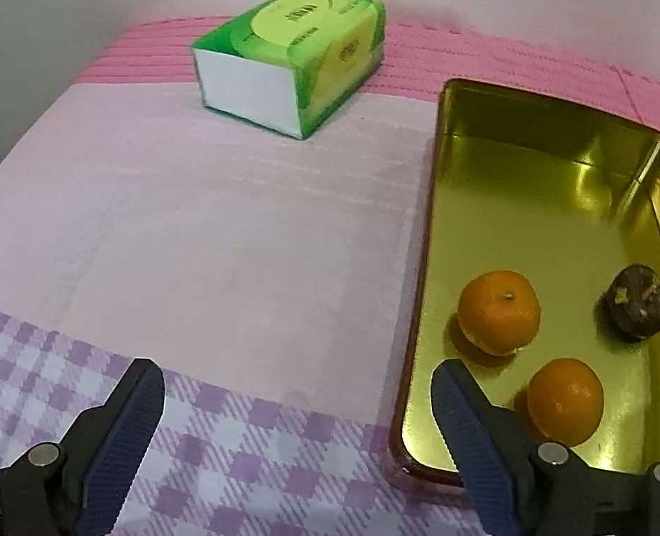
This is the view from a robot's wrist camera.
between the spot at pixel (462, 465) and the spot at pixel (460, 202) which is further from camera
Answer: the spot at pixel (460, 202)
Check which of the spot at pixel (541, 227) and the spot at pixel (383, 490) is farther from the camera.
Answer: the spot at pixel (541, 227)
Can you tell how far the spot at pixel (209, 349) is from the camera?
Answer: about 208 mm
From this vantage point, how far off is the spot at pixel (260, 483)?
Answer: about 172 mm
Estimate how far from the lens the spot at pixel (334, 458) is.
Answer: about 178 mm
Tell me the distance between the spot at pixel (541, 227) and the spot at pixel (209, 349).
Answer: about 205 mm
